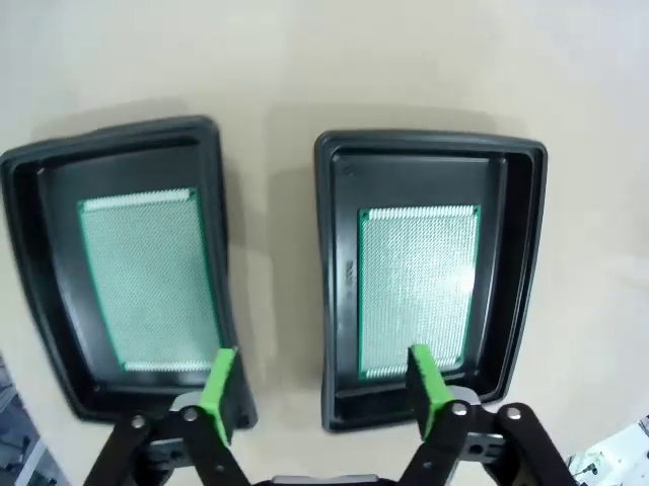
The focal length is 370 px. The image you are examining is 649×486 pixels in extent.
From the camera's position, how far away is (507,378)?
0.23 meters

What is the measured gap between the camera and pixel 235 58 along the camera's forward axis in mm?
176

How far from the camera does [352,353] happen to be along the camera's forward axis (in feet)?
0.78

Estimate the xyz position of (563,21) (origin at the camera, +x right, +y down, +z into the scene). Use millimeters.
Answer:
(174, -165, 187)

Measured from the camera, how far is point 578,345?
0.904ft

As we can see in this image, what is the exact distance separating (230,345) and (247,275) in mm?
43

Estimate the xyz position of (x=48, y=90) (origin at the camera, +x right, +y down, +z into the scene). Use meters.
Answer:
(-0.170, -0.096, 0.162)

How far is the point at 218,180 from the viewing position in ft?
0.55

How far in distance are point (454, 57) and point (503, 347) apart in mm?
195

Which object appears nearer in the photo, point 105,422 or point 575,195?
point 105,422

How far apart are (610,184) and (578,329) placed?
0.13 meters

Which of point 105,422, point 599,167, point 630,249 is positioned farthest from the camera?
point 630,249

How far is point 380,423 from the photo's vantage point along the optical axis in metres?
0.22

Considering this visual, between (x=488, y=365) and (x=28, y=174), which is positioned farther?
(x=488, y=365)

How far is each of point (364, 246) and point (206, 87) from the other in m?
0.13

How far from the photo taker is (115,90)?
6.72 inches

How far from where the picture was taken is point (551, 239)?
0.773ft

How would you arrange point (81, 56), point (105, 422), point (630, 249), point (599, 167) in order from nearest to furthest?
point (81, 56) → point (105, 422) → point (599, 167) → point (630, 249)

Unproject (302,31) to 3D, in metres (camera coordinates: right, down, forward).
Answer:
(-0.012, -0.118, 0.176)

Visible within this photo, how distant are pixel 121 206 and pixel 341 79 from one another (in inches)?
5.70

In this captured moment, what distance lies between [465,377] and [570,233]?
138 millimetres

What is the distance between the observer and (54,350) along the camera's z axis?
182 millimetres

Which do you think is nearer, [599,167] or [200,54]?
[200,54]
